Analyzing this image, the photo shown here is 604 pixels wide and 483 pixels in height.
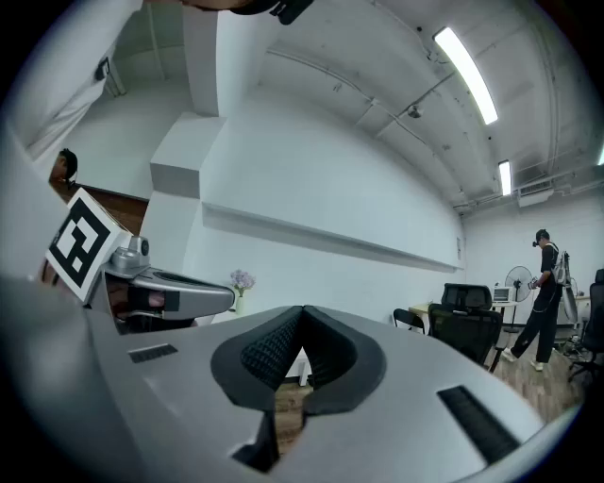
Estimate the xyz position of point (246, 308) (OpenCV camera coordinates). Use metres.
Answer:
(-0.451, 0.559, 1.034)

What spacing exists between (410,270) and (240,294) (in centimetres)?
218.3

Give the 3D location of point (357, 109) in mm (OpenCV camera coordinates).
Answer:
(708, -1686, 1434)

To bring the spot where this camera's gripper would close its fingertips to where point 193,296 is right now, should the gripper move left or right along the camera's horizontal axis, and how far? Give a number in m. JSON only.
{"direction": "left", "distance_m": 0.079}

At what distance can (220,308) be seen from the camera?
11.2 centimetres

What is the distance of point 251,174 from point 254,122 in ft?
2.034

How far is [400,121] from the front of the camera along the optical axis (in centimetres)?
134.8

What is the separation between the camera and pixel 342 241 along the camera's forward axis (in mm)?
1432

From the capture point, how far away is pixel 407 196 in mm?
1777

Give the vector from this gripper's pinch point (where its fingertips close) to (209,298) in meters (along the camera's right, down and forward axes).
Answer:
(-0.073, -0.002, -0.004)

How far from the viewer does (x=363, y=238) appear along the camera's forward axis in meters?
1.334

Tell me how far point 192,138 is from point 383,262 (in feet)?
7.309

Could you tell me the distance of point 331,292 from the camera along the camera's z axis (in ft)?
4.292

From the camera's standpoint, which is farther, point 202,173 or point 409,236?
point 409,236

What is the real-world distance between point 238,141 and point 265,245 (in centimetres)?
94.4

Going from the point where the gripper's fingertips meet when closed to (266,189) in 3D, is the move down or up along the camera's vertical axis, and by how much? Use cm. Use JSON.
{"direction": "up", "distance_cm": 44.0}

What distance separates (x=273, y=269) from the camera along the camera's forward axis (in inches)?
45.72

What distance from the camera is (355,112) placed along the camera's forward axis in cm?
148.3

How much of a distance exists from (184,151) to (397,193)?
231.0cm

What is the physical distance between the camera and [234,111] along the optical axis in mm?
1063

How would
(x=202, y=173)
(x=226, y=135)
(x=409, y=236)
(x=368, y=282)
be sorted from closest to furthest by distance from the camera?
(x=202, y=173) < (x=226, y=135) < (x=368, y=282) < (x=409, y=236)

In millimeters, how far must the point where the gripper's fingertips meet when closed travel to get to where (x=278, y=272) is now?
1109

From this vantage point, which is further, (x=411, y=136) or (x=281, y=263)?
(x=411, y=136)

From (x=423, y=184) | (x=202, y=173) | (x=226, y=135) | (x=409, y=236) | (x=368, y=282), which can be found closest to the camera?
(x=202, y=173)

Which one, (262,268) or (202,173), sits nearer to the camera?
(202,173)

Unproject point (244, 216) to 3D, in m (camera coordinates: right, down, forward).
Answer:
(-0.482, -0.180, 1.126)

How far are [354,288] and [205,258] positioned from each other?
1414 millimetres
